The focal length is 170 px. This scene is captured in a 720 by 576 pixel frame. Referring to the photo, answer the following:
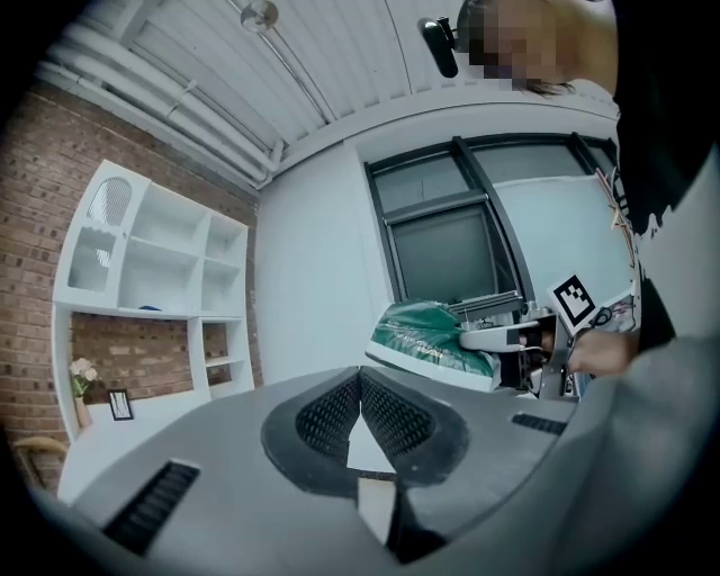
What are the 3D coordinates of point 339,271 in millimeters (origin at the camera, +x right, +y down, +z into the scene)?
(-130, -93, 1102)

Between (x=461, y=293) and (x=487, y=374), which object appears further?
(x=461, y=293)

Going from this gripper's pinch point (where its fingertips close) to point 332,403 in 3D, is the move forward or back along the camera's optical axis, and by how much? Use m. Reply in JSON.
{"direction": "back", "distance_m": 0.035}

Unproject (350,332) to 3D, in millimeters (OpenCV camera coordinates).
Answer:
(-53, 286, 1016)

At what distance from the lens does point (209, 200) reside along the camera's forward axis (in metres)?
1.03

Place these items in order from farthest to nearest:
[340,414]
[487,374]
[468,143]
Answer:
[468,143] → [487,374] → [340,414]

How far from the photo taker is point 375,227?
107.3cm

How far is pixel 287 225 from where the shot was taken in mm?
1351

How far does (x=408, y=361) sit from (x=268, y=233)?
5.372 ft

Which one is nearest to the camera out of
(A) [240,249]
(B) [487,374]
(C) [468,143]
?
(B) [487,374]

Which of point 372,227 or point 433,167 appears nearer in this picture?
point 372,227

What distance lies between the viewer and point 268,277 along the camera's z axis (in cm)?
134.0

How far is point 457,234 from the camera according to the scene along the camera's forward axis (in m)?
1.21

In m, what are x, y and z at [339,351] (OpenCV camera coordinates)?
(-0.125, 0.415, 1.025)

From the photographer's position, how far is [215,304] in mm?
951

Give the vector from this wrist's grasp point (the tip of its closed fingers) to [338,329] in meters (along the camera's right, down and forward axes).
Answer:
(-0.141, 0.220, 0.938)

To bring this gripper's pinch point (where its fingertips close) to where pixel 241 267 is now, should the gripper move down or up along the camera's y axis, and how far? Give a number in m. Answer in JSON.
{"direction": "up", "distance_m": 0.177}

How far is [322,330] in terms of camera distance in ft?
3.57

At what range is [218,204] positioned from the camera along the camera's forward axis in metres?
1.11

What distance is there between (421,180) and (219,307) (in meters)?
2.00

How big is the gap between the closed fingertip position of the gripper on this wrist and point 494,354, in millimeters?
180

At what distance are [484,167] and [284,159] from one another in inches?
74.17

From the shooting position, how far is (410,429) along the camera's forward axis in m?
0.06

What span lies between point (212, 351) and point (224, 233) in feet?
2.75

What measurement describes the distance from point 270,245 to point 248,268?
0.941 feet

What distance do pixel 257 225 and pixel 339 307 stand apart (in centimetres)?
125.7

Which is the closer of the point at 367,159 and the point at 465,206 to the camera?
the point at 465,206
